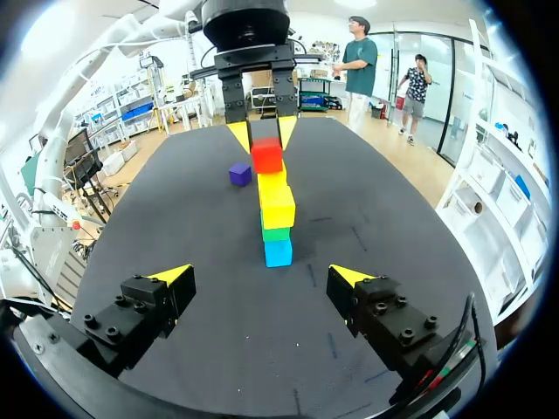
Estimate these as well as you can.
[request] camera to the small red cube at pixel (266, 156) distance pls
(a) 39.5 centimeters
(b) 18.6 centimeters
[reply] b
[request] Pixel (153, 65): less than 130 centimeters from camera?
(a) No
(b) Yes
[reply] a
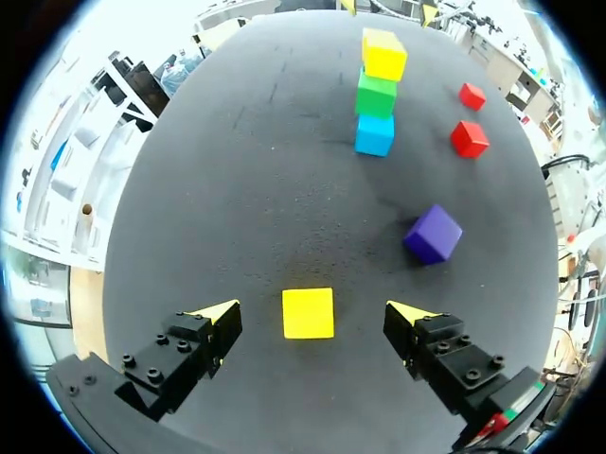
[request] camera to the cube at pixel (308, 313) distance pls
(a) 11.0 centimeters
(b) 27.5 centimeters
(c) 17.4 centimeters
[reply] a
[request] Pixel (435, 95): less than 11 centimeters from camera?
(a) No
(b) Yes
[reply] a
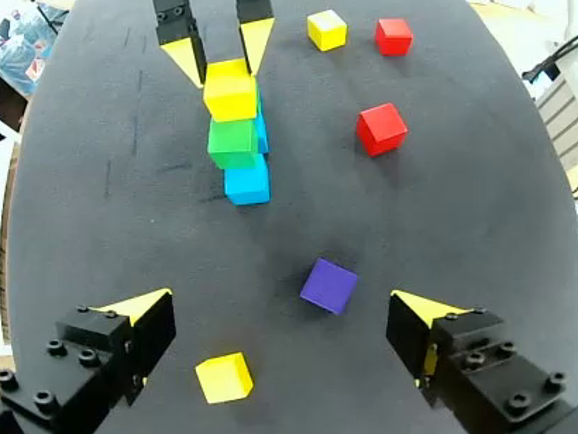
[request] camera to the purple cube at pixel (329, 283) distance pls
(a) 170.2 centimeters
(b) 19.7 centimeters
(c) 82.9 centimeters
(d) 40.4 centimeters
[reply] b
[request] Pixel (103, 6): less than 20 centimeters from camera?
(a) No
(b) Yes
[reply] a
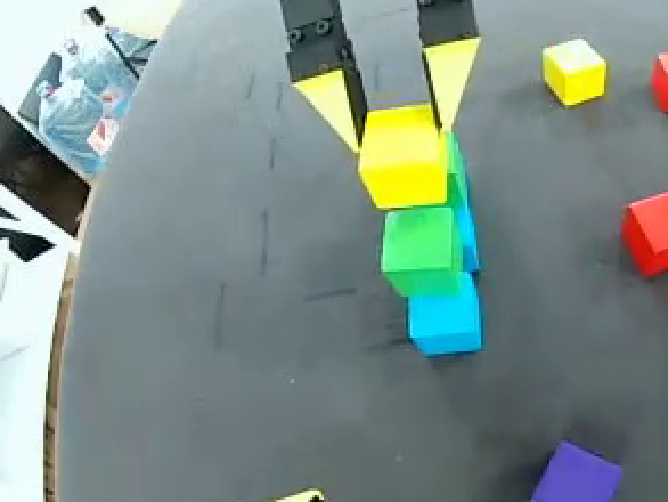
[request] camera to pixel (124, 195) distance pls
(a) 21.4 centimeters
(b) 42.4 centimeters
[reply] b
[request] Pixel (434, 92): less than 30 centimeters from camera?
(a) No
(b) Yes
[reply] b
